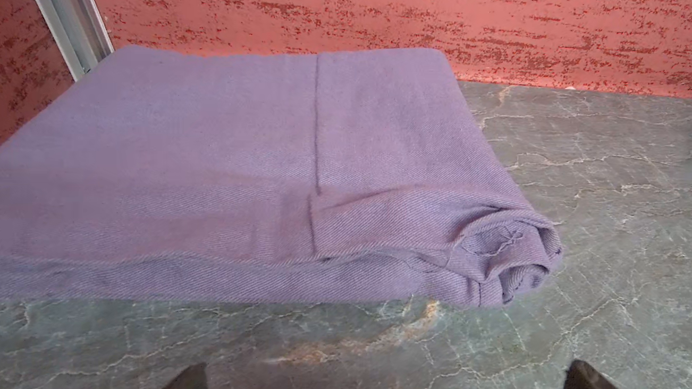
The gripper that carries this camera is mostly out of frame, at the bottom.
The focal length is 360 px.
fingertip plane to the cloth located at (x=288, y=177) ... 17.0 cm
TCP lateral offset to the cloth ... 7.0 cm to the left
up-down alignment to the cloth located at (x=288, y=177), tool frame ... 2.9 cm down
